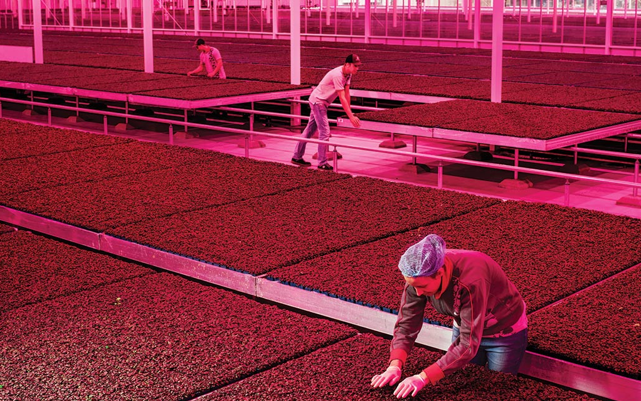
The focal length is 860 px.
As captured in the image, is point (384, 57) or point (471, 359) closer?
point (471, 359)

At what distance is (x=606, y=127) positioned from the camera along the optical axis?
429 inches

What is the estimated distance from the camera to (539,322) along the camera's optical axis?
16.7ft

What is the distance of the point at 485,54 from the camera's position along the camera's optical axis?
22.1 metres

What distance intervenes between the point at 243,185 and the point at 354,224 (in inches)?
78.9

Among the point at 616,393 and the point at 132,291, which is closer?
the point at 616,393

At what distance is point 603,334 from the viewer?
16.2ft

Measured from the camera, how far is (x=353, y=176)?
9751mm

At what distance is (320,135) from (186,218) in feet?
15.0

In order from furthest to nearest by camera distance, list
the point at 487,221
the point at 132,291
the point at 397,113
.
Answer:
1. the point at 397,113
2. the point at 487,221
3. the point at 132,291

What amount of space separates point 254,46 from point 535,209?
1891cm

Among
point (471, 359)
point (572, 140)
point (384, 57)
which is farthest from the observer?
point (384, 57)

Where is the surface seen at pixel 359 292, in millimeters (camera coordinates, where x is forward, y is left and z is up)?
(5622, -255, -599)

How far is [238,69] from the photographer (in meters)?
18.8

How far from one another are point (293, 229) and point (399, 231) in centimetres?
90

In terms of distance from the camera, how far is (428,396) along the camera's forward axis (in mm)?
4141

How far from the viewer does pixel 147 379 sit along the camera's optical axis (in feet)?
14.6

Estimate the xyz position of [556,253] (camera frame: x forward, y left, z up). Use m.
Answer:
(6.57, -1.80, -0.41)

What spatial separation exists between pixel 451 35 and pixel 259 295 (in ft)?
84.4

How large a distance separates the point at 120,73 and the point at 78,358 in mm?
14219

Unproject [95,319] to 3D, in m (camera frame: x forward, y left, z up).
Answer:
(5.34, 1.38, -0.73)

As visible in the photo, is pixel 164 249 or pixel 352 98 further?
pixel 352 98

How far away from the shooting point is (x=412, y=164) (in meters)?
12.2
